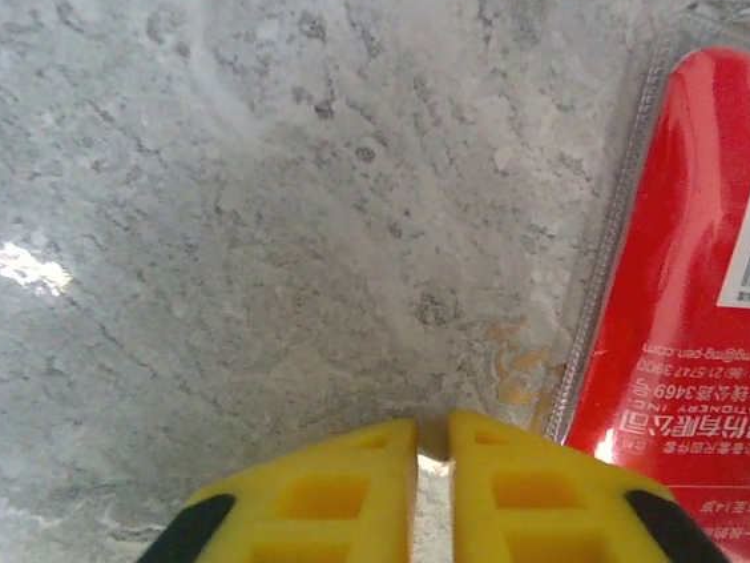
How far ahead of your fingertips is the pack at <706, 284>, counting only the way the gripper faces? Answer in a sentence.
I'd say 0.6 centimeters.
What left-right shift would put the TCP in line with the pack at <706, 284>? Tell me briefly.
For the pack at <706, 284>: 4.6 centimeters right.
